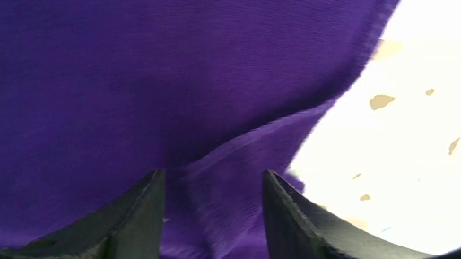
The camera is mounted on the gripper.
Compared with the fingertips, the purple cloth at 100,51 sits off to the side by 41 millimetres left.
In this image, the depth of the purple cloth at 100,51 is roughly 129 millimetres.
